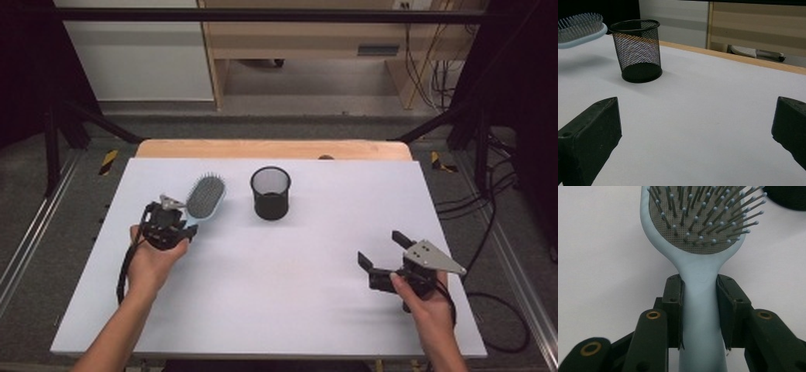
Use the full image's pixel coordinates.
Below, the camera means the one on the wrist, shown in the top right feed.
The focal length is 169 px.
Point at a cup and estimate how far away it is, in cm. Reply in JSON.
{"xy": [638, 49], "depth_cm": 28.7}
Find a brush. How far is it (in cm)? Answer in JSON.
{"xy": [575, 29], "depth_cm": 33.9}
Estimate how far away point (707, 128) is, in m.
0.218
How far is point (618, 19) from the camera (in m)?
1.501
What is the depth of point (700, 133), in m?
0.211
